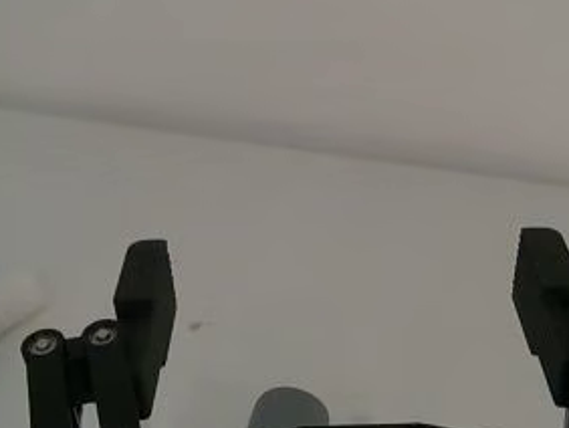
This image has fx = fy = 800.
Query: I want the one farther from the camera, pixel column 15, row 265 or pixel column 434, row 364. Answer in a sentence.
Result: Of pixel column 15, row 265 and pixel column 434, row 364, the one sitting further away is pixel column 15, row 265.
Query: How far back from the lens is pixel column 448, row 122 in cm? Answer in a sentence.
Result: The camera is separated from pixel column 448, row 122 by 45.6 centimeters.
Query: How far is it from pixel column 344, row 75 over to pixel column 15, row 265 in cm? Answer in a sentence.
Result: In the real scene, pixel column 344, row 75 and pixel column 15, row 265 are separated by 20.6 centimeters, point to point.
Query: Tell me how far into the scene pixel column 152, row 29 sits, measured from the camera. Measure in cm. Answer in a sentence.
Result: Pixel column 152, row 29 appears at a camera distance of 46.6 centimeters.
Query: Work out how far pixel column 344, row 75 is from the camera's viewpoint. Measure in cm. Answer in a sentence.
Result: The distance from the camera to pixel column 344, row 75 is 45.6 centimeters.
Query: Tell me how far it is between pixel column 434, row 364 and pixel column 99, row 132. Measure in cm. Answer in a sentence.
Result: From pixel column 434, row 364 to pixel column 99, row 132 it is 25.8 centimeters.
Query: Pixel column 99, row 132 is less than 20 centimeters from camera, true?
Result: No.
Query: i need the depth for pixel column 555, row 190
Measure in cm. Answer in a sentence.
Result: From the lens, pixel column 555, row 190 is about 45.3 centimeters away.
